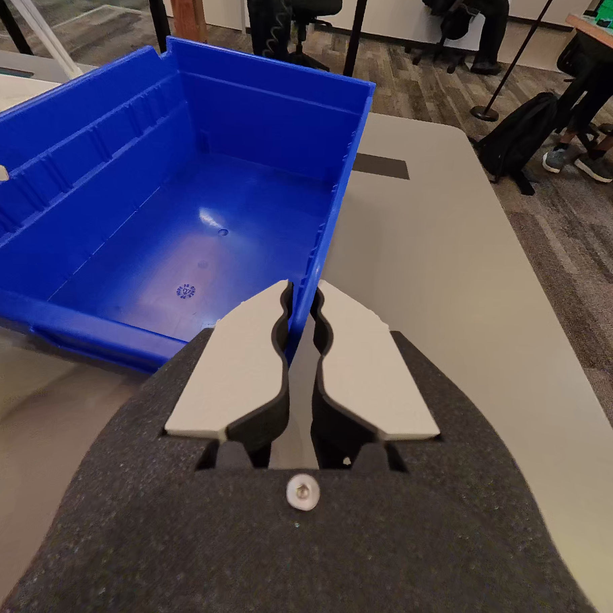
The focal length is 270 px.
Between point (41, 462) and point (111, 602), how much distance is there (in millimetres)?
177

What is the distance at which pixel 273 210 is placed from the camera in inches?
11.41

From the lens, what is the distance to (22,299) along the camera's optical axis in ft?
0.453

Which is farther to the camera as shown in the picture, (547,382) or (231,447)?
(547,382)

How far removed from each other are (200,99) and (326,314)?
1.047 feet

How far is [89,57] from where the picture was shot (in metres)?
2.138

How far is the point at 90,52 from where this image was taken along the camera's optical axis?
86.70 inches

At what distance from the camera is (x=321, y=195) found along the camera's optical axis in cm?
31.3

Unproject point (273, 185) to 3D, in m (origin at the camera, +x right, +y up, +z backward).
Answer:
(-0.038, 0.141, -0.312)

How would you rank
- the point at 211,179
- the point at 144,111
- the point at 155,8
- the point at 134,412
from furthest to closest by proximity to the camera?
the point at 155,8
the point at 211,179
the point at 144,111
the point at 134,412

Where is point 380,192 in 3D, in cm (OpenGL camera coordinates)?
(9.2, 14.3, -33.9)

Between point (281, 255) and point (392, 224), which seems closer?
point (281, 255)

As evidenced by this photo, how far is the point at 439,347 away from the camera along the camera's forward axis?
0.744 ft

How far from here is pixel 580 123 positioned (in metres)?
1.829

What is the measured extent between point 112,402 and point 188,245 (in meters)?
0.143

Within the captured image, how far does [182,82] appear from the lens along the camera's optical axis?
0.280 meters

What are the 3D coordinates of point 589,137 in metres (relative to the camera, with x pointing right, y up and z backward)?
(2.478, 1.480, -2.407)

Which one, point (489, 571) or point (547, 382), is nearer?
point (489, 571)

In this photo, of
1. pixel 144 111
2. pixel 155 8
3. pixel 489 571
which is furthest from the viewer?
pixel 155 8

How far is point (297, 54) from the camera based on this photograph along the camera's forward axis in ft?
6.923

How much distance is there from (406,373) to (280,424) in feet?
0.126

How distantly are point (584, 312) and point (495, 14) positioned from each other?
3.228 metres

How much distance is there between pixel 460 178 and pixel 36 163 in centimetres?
45.1
